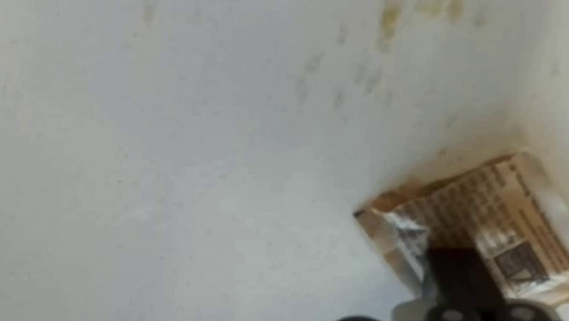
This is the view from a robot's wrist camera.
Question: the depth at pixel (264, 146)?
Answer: 16.3 centimetres.

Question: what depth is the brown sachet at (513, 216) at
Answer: 15.6 centimetres.

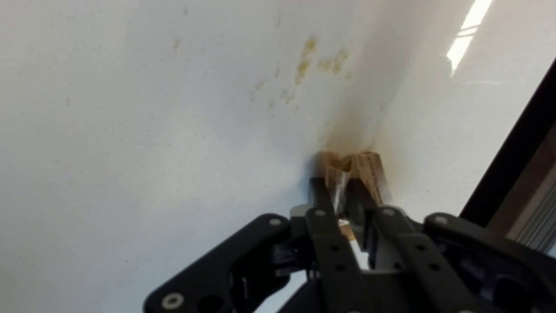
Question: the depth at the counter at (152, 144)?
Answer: 15.9 centimetres.

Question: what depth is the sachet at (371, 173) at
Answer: 15.8 centimetres.

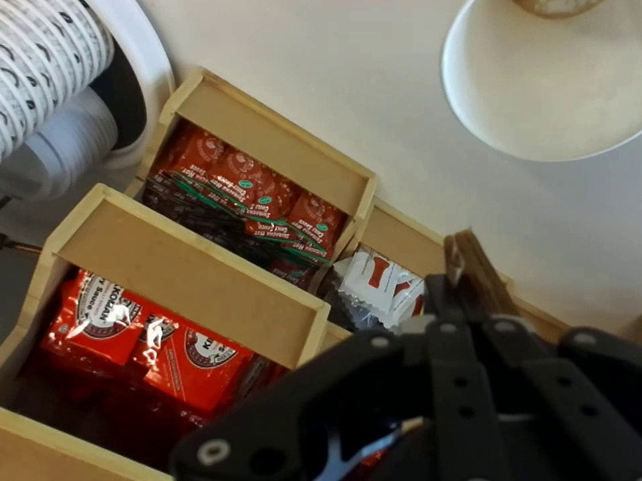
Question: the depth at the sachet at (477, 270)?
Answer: 15.4 centimetres.

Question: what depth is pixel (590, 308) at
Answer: 45.3 centimetres.

